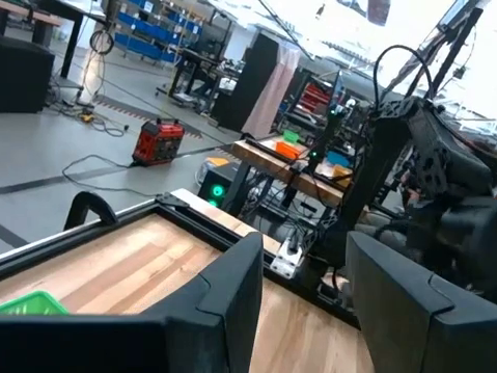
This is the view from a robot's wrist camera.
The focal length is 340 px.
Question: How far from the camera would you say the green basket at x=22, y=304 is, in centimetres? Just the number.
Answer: 35.3

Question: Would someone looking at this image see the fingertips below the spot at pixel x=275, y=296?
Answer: no

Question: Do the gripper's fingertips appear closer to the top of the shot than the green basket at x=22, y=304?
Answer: yes

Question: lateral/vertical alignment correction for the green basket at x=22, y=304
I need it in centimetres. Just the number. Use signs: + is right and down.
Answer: (-28.3, 18.0)

